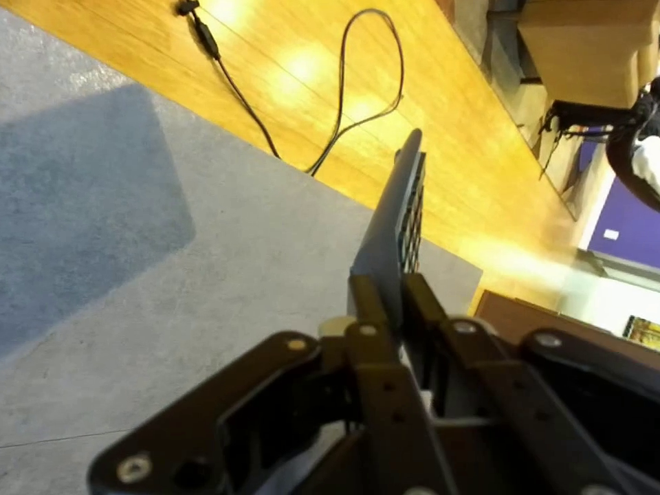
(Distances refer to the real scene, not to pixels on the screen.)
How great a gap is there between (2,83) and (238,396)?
20.9 cm

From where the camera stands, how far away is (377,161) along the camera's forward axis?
1.880 meters

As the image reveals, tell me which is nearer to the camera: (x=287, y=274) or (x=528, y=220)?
(x=287, y=274)

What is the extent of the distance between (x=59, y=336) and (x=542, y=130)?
3.746 meters

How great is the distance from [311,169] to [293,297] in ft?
3.744

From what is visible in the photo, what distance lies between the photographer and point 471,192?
109.73 inches

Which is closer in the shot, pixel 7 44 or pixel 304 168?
pixel 7 44

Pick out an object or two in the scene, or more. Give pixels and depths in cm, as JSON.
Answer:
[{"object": "calculator", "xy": [388, 224], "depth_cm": 17.7}]

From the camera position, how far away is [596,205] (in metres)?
5.604

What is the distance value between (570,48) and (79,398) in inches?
114.22

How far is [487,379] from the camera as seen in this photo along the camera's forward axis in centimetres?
10.2

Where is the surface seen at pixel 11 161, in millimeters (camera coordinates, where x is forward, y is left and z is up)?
(236, 155, 42)

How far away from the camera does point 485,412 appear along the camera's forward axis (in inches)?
3.93

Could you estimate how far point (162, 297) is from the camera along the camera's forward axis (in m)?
0.338

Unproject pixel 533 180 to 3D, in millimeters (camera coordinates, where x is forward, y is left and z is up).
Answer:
(3625, -1406, 467)

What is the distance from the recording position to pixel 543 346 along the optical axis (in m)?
0.121

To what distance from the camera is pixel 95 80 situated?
25.7 centimetres

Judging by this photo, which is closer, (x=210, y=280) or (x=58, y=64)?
(x=58, y=64)
